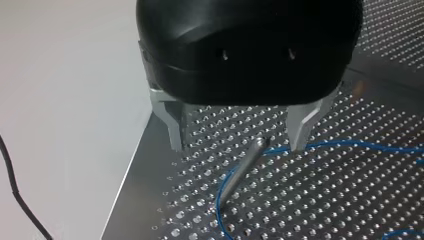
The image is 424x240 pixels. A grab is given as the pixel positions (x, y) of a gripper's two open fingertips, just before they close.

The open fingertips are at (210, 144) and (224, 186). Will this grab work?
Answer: No

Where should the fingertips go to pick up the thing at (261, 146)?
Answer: [[241, 143], [257, 177]]

